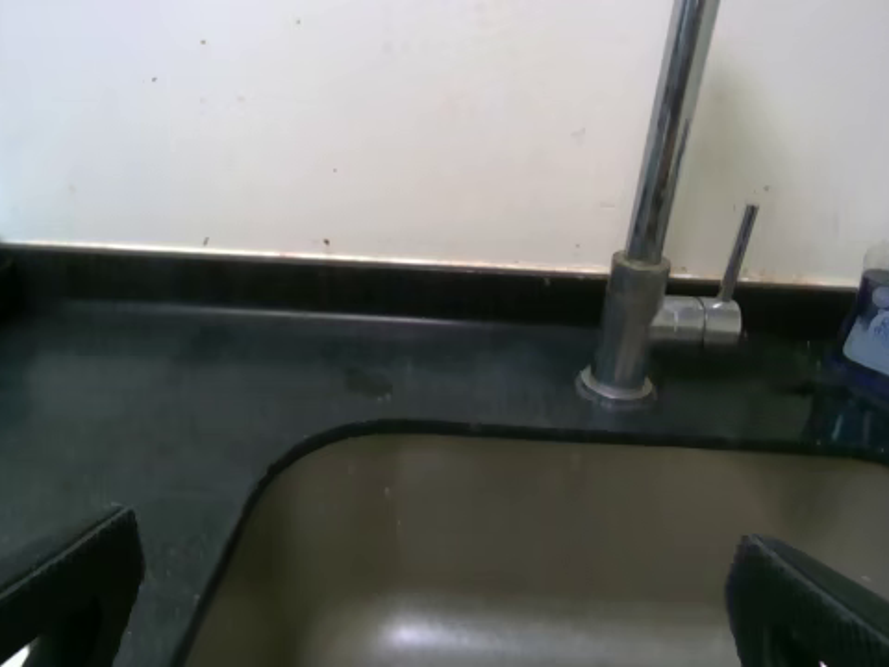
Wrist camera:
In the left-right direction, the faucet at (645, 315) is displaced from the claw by 11.1cm to the right.
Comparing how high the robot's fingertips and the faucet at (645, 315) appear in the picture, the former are lower.
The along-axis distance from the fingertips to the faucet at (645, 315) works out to 25.9cm.
